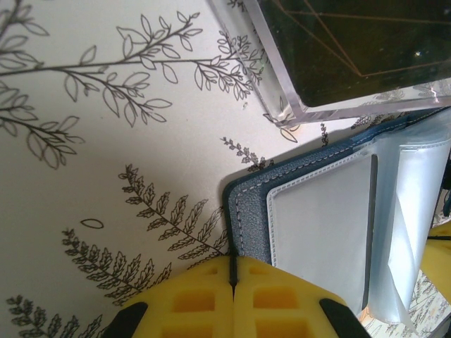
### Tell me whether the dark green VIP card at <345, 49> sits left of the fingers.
Nope

